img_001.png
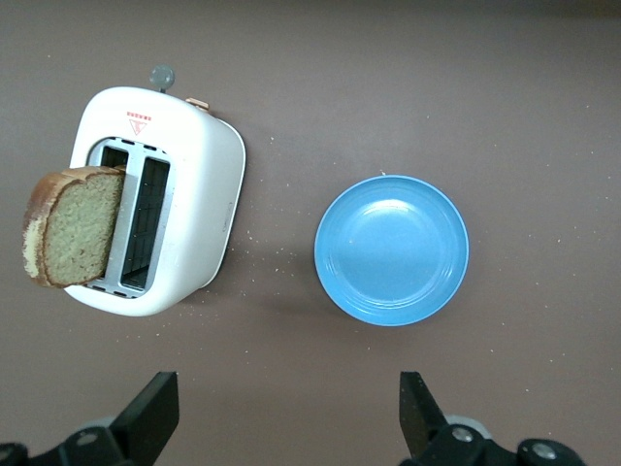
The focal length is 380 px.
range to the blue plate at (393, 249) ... 50.0 centimetres
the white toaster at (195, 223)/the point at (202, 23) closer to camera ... the white toaster at (195, 223)
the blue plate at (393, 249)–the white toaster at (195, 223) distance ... 26.0 centimetres
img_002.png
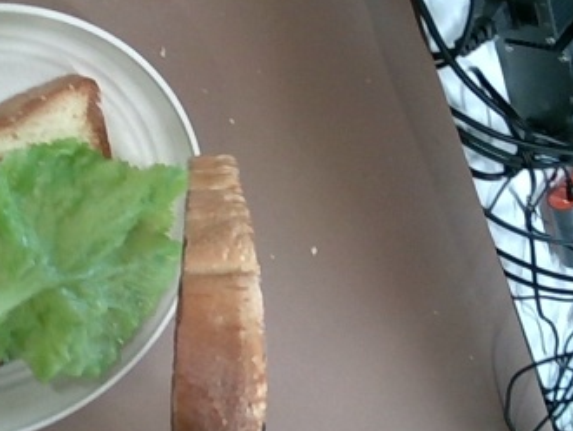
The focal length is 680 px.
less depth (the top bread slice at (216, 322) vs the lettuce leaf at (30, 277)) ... the top bread slice
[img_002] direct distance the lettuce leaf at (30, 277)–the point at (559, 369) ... 69.0 centimetres
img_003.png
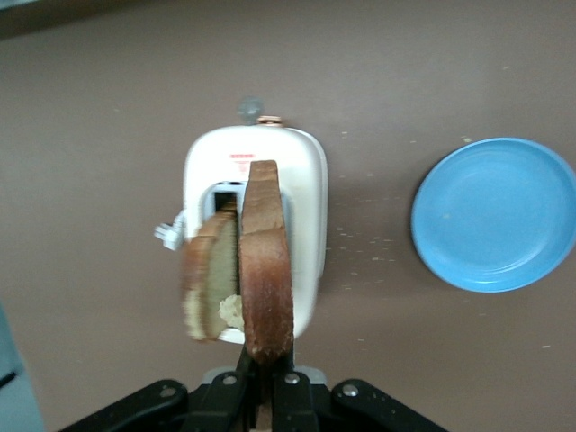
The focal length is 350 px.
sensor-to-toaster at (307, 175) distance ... 31.8 centimetres
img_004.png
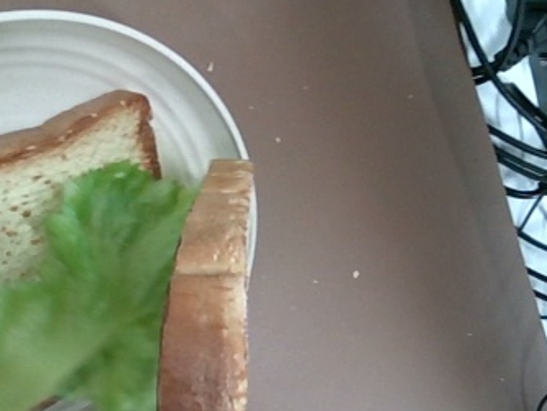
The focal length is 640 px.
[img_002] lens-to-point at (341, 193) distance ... 44.4 centimetres
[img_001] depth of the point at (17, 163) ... 51.8 centimetres
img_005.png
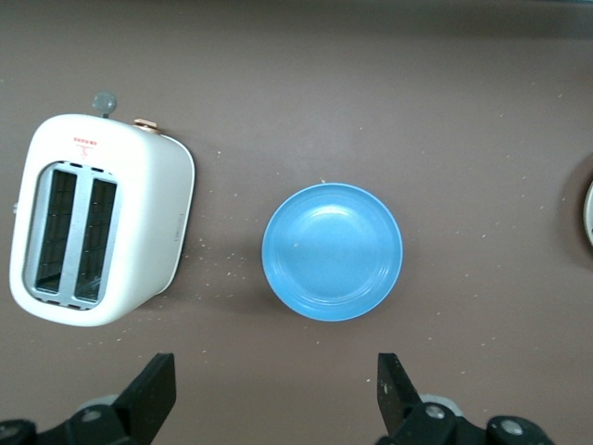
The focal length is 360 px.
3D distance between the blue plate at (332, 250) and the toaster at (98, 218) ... 29.9 centimetres
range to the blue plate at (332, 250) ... 52.0 centimetres
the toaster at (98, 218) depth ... 37.9 centimetres
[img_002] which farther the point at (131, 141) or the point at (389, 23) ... the point at (389, 23)
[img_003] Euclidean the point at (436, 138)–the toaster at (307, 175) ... 22.1 centimetres
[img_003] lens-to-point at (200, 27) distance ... 44.8 centimetres
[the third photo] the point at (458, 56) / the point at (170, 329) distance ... 55.7 centimetres
